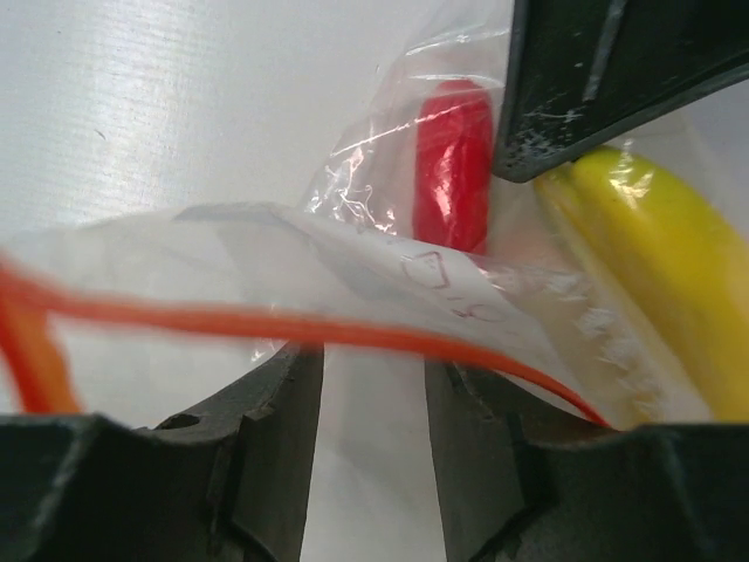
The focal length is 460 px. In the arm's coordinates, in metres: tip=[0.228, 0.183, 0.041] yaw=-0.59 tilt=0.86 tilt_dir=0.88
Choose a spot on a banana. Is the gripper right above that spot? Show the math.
Banana: pixel (670, 248)
Going straight down, the gripper lands at: (366, 323)
Error right in the picture ≈ 0.085 m
Error up in the picture ≈ 0.026 m
Picture right, in the arm's axes = (cos(yaw), sin(yaw)) = (cos(-0.59), sin(-0.59)) = (0.831, -0.556)
Picture up, in the arm's axes = (-sin(yaw), cos(yaw)) = (0.556, 0.831)
Move = error right × picture right + error up × picture up = 0.085 × (0.831, -0.556) + 0.026 × (0.556, 0.831) = (0.085, -0.026) m
New position = tip + move = (0.228, 0.183) + (0.085, -0.026) = (0.313, 0.157) m
Length of the move = √(0.085² + (-0.026)²) = 0.089 m
Lined up (within 0.02 m)? 0.089 ≥ 0.02, so no
